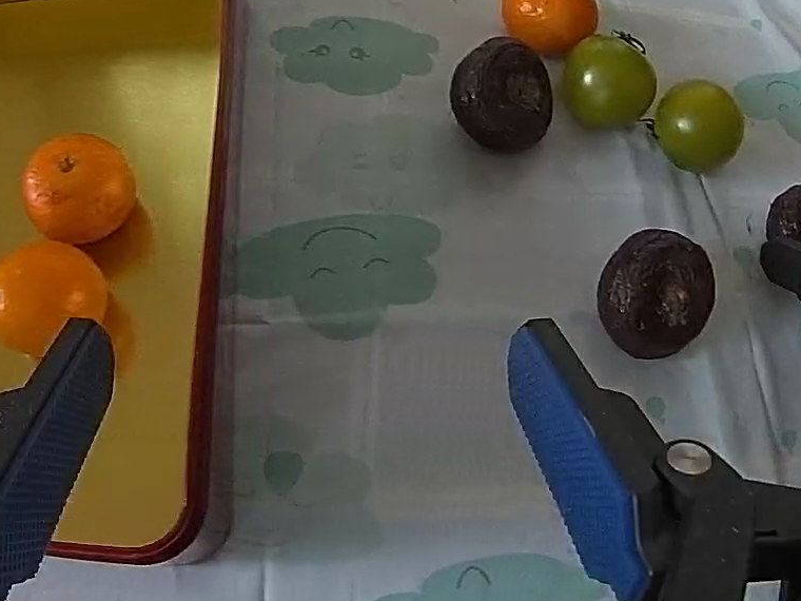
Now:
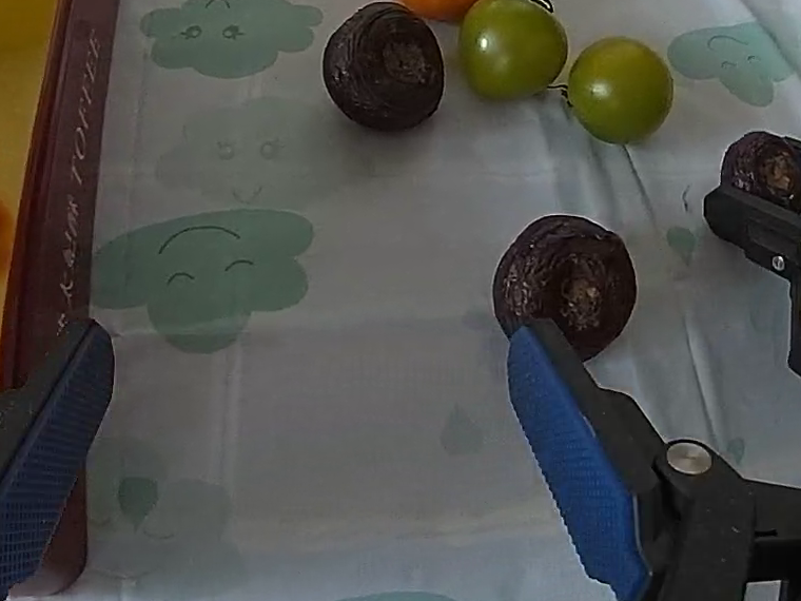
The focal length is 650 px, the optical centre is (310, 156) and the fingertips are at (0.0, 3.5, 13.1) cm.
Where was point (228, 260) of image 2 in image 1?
[365, 258]
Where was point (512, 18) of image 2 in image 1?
[612, 57]
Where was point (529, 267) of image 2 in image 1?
[633, 270]
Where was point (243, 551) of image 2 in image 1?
[380, 519]
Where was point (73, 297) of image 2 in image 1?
[224, 287]
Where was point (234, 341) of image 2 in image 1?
[373, 330]
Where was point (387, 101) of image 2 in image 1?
[509, 125]
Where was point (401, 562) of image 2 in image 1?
[517, 527]
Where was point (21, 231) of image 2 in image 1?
[210, 221]
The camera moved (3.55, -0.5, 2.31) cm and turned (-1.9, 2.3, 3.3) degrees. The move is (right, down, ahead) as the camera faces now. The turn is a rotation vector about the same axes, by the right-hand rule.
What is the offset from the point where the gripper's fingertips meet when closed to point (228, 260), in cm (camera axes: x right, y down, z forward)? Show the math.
Same point in image 1: (365, 258)
Lens distortion: small
With the camera's turn undone = (365, 258) rotated by (1.9, -2.3, -3.3) degrees = (344, 233)
Parallax in x = 344 - 228 = 116 px
Pixels from centre = 344 - 310 = 34 px
Depth = (focal length × move right - pixels from centre × move ahead) / parallax = (650 × 3.55 - 34 × 2.31) / 116 = (2307.5 - 78.54) / 116 = 2228.96 / 116 = 19.2 cm
Right of the camera = (x - centre x) × depth / focal length = (228 - 310) × 19.2 / 650 = -2.4 cm
Down from the camera = (y - centre y) × depth / focal length = (260 - 156) × 19.2 / 650 = 3.1 cm
Offset = (right, down, depth) - fingertips = (-2.4, 3.1, 19.2) - (0.0, 3.5, 13.1) = (-2.4, -0.4, 6.1) cm
Between the fingers? no
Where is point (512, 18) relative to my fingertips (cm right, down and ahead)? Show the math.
Same point in image 1: (612, 57)
Lens distortion: too large to triangulate
Depth ≈ 19.9 cm
Right of the camera ≈ 6.5 cm
Down from the camera ≈ -4.5 cm
Offset = (right, down, depth) - fingertips = (6.5, -4.5, 19.9) - (0.0, 3.5, 13.1) = (6.5, -8.0, 6.8) cm
Between the fingers? no
